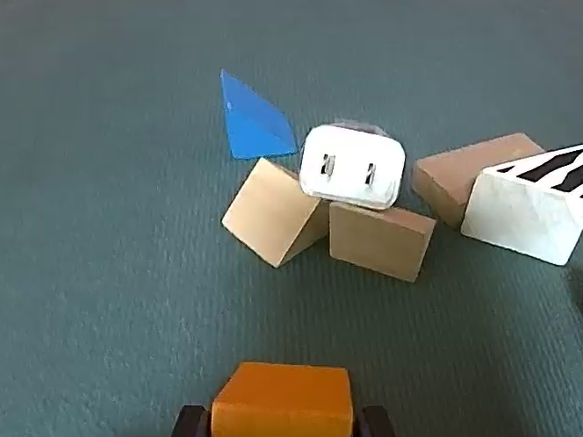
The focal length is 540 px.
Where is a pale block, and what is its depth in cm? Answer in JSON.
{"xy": [272, 215], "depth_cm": 17.7}
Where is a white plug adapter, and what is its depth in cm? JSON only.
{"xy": [345, 164], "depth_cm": 15.6}
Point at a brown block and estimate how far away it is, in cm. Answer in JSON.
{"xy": [389, 243], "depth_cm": 16.5}
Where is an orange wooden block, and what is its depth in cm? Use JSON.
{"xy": [282, 421], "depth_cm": 10.5}
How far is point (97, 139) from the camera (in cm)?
22.8
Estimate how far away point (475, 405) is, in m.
0.142
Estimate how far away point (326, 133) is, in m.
0.157
